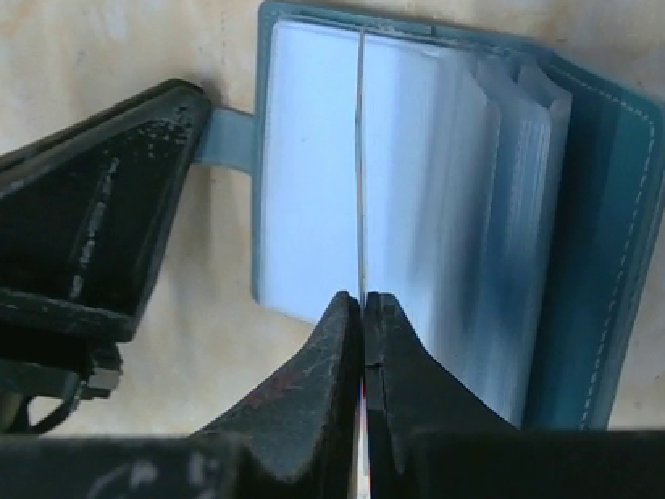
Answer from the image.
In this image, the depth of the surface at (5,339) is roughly 224mm.
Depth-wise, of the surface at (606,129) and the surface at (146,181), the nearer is the surface at (606,129).
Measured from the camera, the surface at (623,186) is 158mm away.
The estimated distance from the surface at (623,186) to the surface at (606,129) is 14mm.
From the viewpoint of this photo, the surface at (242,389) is 289mm away.
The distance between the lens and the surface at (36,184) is 222mm.
